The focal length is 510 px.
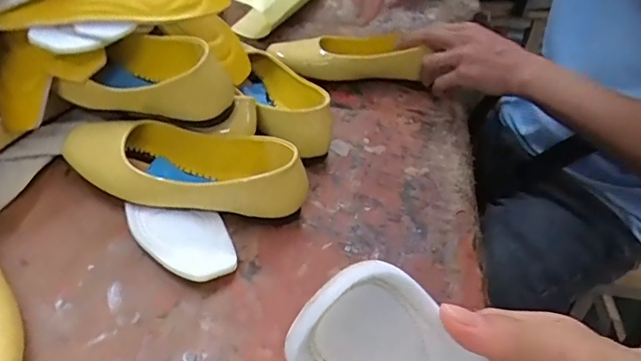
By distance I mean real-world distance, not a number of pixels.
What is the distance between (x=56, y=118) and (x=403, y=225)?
1.294 ft

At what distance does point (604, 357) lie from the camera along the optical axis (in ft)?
0.670

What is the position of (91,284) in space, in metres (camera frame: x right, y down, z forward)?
(-0.197, 0.089, 0.442)

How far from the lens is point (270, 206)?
1.626 ft

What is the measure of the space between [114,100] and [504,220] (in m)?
0.476

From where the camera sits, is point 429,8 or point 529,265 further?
point 429,8

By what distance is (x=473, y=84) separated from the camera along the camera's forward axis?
0.636m

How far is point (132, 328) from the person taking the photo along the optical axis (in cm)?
41.5

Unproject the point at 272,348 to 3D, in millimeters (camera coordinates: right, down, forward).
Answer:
(-39, 135, 410)

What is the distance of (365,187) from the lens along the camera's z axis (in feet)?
1.823

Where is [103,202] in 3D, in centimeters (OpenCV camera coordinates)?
(-21.4, 2.1, 50.5)

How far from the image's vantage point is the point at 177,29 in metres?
0.592

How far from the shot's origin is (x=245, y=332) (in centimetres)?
41.7

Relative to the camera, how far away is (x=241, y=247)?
475 mm

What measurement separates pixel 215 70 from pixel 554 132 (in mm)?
468

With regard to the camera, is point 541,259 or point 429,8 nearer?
point 541,259

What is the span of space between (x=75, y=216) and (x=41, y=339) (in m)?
0.132

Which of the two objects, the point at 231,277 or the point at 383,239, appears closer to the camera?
the point at 231,277

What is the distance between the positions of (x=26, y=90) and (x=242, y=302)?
0.316 metres

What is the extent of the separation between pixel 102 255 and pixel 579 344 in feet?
1.302

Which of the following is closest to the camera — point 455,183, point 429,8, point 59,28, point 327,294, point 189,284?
point 327,294

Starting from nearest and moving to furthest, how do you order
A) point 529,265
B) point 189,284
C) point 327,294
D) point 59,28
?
point 327,294, point 189,284, point 59,28, point 529,265

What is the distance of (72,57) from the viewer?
19.83 inches
